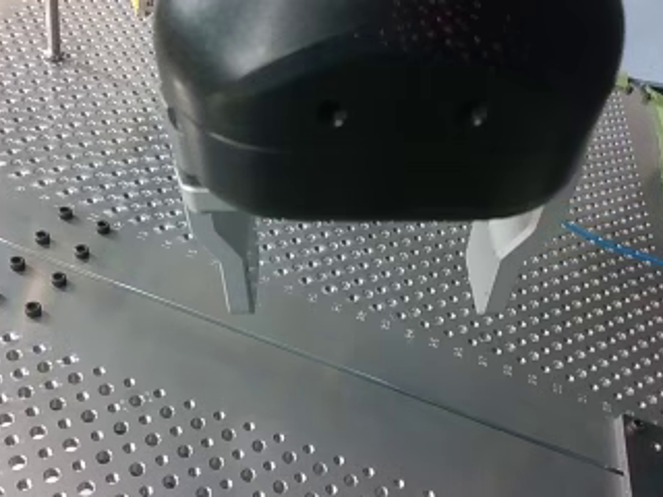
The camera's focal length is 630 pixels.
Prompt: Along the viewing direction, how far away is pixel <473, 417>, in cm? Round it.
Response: 44 cm

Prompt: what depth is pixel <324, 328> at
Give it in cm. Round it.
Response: 47 cm

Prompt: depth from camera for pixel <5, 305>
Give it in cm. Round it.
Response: 41 cm

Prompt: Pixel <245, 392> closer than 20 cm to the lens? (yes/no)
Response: no

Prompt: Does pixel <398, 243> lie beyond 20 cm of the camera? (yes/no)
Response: yes

